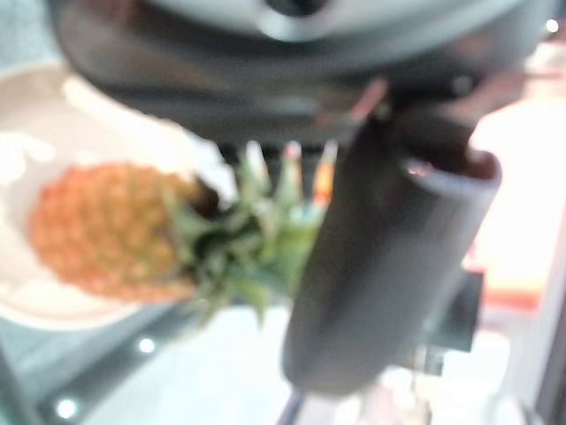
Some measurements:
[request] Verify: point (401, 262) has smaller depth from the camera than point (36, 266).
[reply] yes
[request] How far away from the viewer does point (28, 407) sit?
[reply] 15.9 cm
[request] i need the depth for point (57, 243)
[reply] 14.3 cm
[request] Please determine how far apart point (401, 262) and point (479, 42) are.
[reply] 3.9 cm
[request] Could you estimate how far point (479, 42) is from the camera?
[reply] 3.9 cm
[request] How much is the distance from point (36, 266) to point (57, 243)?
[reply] 3.2 cm
